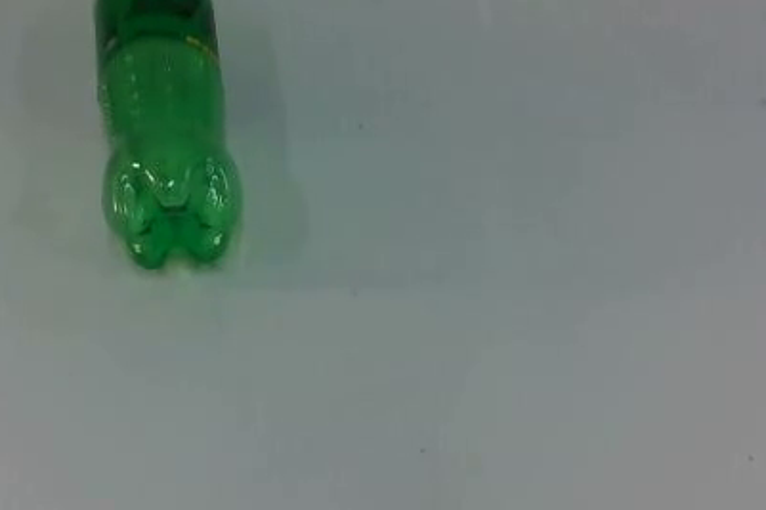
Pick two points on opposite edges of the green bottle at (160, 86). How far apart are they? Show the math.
True size ~ 5.8 cm
Edge pixels: (98, 91), (219, 82)
Apparent size = sqrt((219 - 98)**2 + (91 - 82)**2) = 121 px
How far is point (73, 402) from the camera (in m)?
0.480
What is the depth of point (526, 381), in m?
0.478
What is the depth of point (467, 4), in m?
0.647
